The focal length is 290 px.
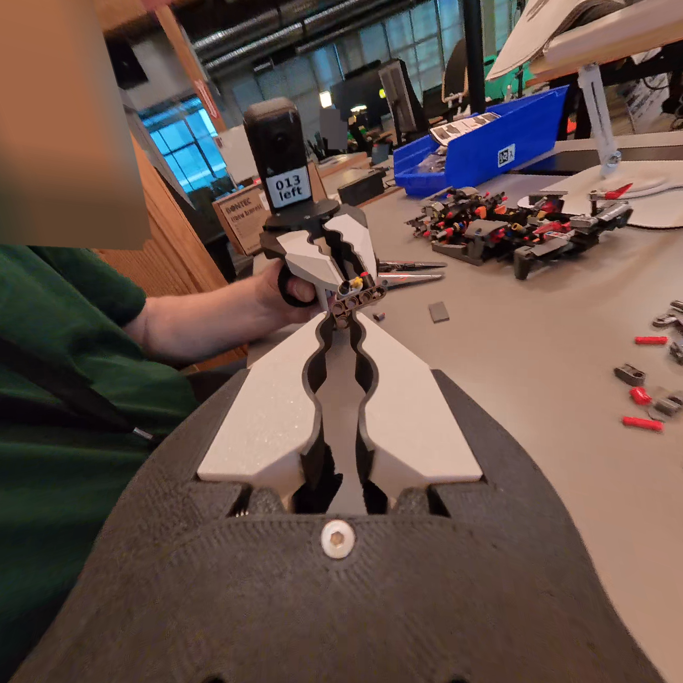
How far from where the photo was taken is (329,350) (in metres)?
0.33

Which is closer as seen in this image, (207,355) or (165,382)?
(165,382)

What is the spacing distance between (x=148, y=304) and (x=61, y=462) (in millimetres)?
266

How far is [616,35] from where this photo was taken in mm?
280

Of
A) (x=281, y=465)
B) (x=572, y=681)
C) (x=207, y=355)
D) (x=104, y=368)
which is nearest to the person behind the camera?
(x=572, y=681)

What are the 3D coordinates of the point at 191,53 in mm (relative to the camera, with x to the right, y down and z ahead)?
(-1954, -3743, 3725)

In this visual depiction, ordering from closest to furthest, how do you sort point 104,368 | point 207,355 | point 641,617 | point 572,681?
point 572,681 → point 641,617 → point 104,368 → point 207,355

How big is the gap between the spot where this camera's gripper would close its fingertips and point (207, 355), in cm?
30.6

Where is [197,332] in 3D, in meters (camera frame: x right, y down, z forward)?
(-0.186, -0.012, 0.370)

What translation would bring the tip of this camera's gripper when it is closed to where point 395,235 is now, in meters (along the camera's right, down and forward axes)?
(0.100, -0.185, 0.388)

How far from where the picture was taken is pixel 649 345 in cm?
19.7

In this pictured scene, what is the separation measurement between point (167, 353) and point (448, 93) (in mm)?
3504

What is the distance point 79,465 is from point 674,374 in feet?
1.24

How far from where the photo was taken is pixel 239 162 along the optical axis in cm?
411.7

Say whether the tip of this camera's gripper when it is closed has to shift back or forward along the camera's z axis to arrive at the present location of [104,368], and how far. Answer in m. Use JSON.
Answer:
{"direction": "forward", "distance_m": 0.097}

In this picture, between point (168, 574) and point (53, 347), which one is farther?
point (53, 347)

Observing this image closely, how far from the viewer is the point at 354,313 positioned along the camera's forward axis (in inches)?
5.09

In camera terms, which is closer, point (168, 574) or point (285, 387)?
point (168, 574)

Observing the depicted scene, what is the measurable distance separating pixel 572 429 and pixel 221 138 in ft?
16.59

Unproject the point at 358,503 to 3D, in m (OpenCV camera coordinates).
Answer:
(0.011, 0.103, 0.183)

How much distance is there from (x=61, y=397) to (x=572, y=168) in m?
0.74

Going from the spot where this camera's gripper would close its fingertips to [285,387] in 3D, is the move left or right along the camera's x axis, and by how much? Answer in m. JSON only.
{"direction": "left", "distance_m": 0.017}

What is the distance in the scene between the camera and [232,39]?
14.458 ft

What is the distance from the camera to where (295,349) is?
0.10 meters

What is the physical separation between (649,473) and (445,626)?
0.581 ft

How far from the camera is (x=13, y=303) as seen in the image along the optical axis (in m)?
0.20

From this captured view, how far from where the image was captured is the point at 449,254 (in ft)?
1.31
